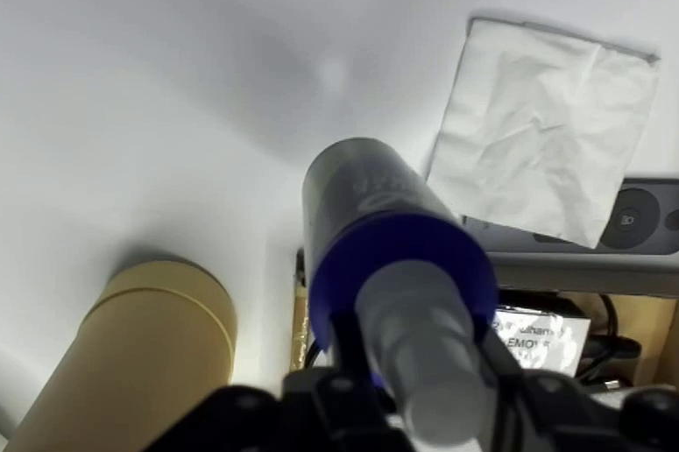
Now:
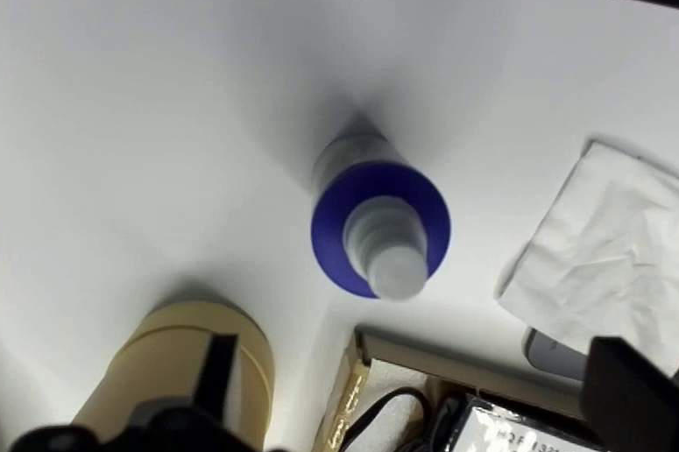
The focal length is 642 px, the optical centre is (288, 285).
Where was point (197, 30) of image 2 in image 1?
[69, 7]
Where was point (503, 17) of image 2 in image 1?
out of view
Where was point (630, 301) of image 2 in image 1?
[544, 167]
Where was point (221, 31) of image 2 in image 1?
[91, 2]
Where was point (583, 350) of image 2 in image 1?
[510, 224]
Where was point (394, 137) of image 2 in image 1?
[284, 64]
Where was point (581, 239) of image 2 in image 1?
[487, 118]
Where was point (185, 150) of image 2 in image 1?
[93, 125]
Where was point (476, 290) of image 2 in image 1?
hidden
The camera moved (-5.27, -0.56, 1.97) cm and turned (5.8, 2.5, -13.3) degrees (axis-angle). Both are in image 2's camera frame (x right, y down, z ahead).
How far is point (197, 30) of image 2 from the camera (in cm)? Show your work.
In image 1: (69, 7)
Lens distortion: small
Without the rotation = (69, 7) rotated by (-5.8, -2.5, 13.3) degrees = (108, 33)
Parallax in x = 108 - 197 = -89 px
Pixels from centre = 108 - 288 = -180 px
Depth = (focal length * move right - pixels from centre * move ahead) / parallax = (642 * (-5.27) - (-180) * 1.97) / (-89) = (-3383.34 - (-354.6)) / (-89) = -3028.74 / (-89) = 34.0 cm
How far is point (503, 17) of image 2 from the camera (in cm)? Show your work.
In image 1: out of view, so can't triangulate
Depth by eye: about 33.6 cm
